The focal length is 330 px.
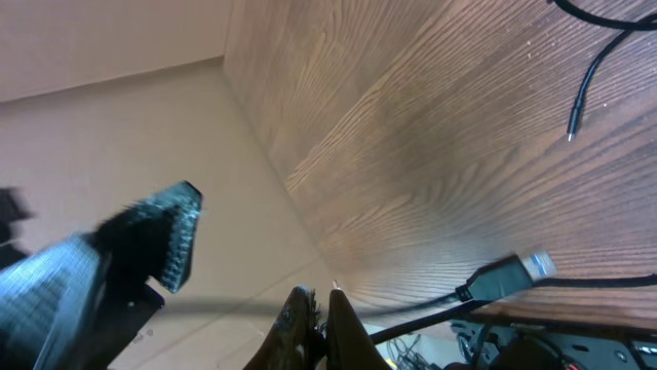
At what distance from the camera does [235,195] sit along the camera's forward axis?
881 mm

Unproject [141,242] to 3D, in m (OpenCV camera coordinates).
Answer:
(-0.118, 0.037, 0.213)

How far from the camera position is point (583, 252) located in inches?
12.94

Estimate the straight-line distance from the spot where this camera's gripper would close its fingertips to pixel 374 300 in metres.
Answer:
0.710

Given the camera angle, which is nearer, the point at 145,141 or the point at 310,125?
the point at 310,125

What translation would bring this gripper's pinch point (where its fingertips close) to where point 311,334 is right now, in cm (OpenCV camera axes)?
(-0.3, -0.3, -2.5)

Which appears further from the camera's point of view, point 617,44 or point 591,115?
point 591,115

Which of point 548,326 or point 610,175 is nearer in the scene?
point 610,175

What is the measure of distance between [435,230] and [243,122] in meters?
0.652

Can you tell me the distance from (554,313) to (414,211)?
0.703 ft

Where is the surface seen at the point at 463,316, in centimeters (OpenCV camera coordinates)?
(21.1, 20.2, 50.7)

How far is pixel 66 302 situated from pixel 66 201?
78.2 centimetres

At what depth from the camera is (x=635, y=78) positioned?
0.807 feet

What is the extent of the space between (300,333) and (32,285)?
0.409ft

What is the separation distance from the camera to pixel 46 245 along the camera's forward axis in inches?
27.69

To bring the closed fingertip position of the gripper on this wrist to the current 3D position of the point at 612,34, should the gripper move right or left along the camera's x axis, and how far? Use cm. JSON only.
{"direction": "right", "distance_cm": 21.4}

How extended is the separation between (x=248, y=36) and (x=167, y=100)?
1.028 feet

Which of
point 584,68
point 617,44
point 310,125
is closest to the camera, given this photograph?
point 617,44

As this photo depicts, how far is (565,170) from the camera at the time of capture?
0.312 metres

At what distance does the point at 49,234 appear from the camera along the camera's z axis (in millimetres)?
713

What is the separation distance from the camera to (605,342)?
1.059 ft

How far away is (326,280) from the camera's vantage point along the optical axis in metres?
0.889

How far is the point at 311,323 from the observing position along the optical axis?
2.85 inches

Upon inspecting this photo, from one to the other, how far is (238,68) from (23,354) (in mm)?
820

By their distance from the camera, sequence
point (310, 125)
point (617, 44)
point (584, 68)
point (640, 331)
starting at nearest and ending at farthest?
1. point (617, 44)
2. point (584, 68)
3. point (640, 331)
4. point (310, 125)

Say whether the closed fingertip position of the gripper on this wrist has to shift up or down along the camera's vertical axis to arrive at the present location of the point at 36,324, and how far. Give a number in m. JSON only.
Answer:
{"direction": "down", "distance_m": 0.020}

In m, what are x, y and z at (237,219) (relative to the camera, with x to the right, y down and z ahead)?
(-0.228, 0.093, 0.865)
